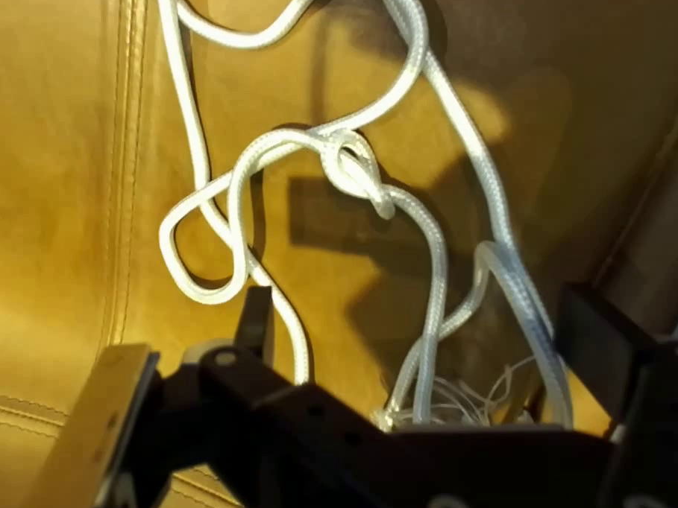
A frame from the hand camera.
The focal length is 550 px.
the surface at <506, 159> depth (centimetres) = 21.5
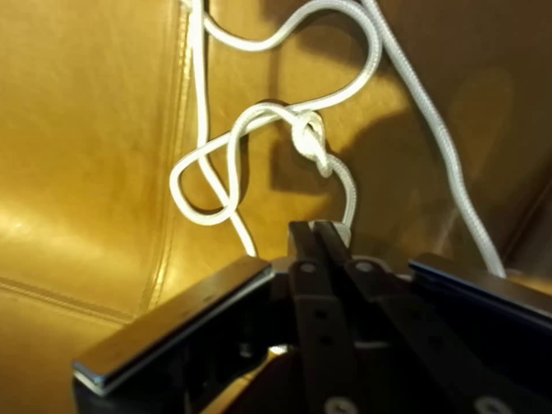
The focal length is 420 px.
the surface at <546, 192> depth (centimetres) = 23.7
